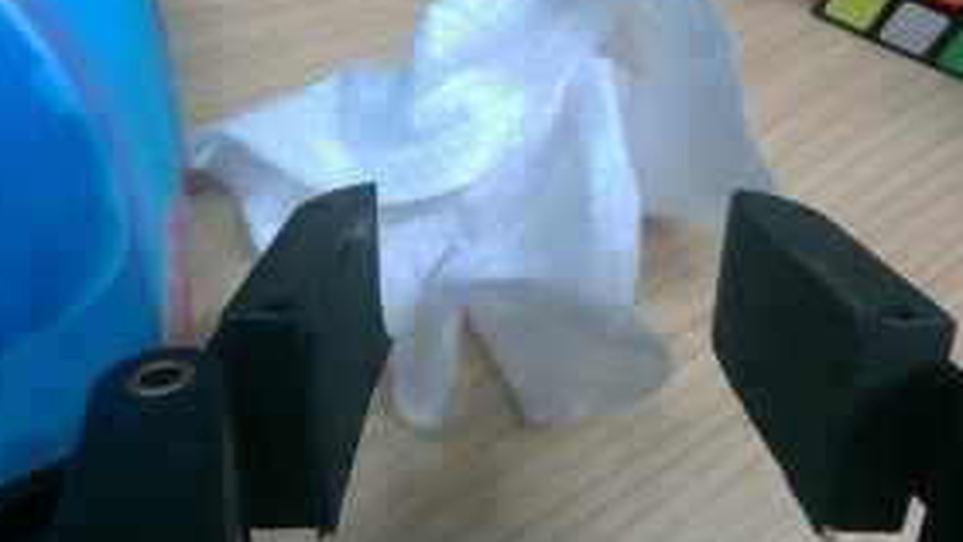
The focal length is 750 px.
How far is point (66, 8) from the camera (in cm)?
10.5
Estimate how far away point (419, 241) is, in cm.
15.2
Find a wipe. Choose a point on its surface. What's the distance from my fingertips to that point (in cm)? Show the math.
Where the fingertips would meet: pixel (546, 273), depth: about 11.4 cm
Wipe: pixel (550, 128), depth: about 14.6 cm
Forward = object depth - fingertip depth = 14.6 - 11.4 = 3.2 cm
Right of the fingertips: about 0.3 cm
Down from the fingertips: about -2.6 cm
Straight-line distance = sqrt(forward^2 + right^2 + down^2) = sqrt(3.2^2 + 0.3^2 + (-2.6)^2) = 4.1 cm
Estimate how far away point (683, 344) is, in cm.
15.8
